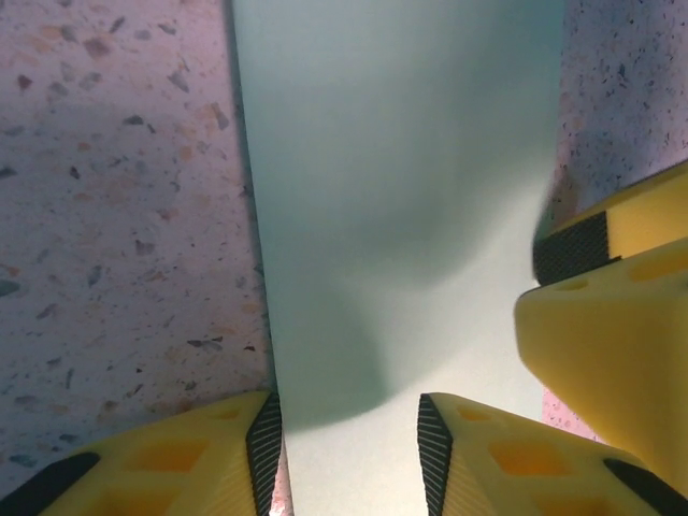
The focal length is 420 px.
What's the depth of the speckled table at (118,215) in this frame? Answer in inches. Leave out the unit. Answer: 2.8
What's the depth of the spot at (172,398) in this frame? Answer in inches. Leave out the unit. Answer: 3.2
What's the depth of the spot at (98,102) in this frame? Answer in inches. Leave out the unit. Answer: 2.6
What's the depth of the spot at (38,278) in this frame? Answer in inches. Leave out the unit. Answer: 2.7
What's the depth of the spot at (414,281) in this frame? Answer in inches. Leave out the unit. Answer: 4.2
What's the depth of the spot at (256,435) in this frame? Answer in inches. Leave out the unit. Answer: 2.9
